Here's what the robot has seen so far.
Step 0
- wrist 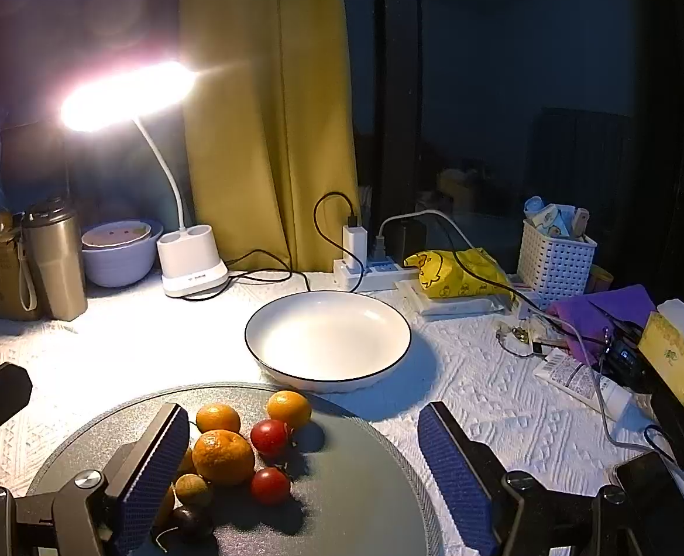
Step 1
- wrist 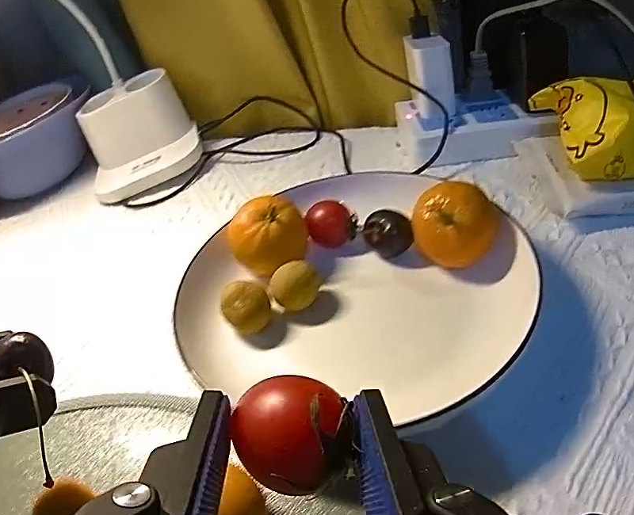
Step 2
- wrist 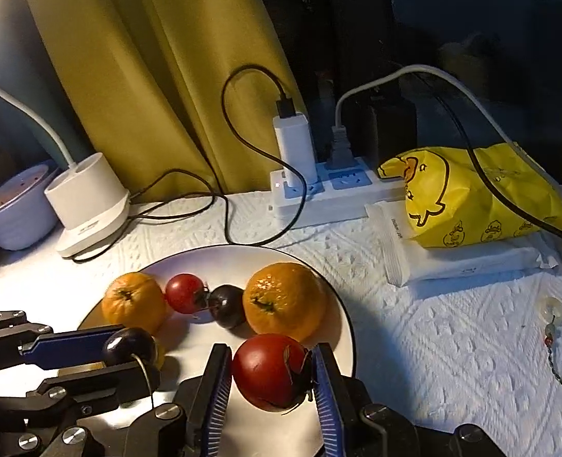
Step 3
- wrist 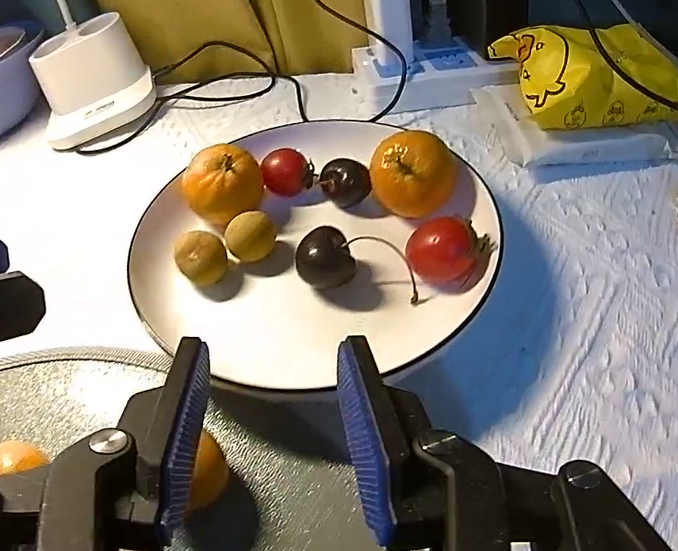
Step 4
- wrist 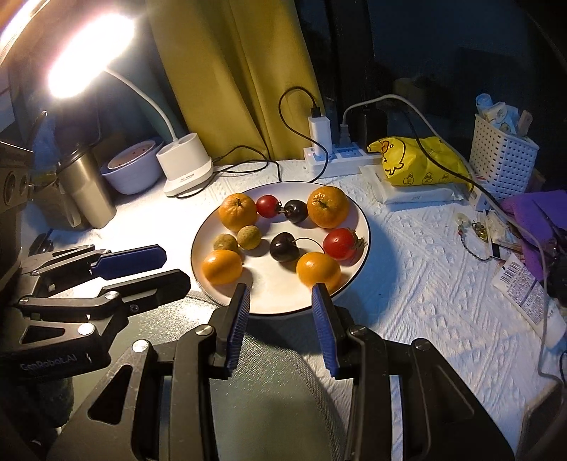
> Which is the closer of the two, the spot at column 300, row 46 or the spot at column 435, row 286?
the spot at column 435, row 286
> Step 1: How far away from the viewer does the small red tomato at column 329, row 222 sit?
approx. 272 millimeters
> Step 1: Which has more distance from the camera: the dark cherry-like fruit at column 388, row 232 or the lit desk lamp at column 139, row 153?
the lit desk lamp
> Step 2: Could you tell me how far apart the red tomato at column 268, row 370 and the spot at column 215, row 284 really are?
approx. 118 millimeters
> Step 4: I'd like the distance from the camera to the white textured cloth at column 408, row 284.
approx. 173 millimeters
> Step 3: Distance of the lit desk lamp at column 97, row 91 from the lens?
approx. 361 millimeters
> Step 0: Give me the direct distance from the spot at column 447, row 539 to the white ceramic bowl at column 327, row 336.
approx. 264 millimeters
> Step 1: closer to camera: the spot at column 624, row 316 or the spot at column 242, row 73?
the spot at column 624, row 316
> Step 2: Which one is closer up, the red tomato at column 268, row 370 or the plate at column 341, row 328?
the red tomato
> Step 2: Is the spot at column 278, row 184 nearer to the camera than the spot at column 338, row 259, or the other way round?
the spot at column 338, row 259
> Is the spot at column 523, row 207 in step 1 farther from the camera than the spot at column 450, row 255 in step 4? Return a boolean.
true
